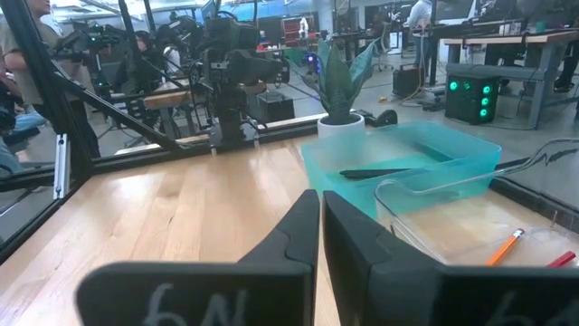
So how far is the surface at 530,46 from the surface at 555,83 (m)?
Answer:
approx. 0.49 m
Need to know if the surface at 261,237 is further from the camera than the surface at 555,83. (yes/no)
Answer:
no
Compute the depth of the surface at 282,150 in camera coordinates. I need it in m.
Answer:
approx. 0.68 m
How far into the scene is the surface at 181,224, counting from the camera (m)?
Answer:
approx. 0.44 m
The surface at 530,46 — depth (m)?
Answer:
approx. 2.71 m
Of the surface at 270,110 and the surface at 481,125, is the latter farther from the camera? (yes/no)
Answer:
yes
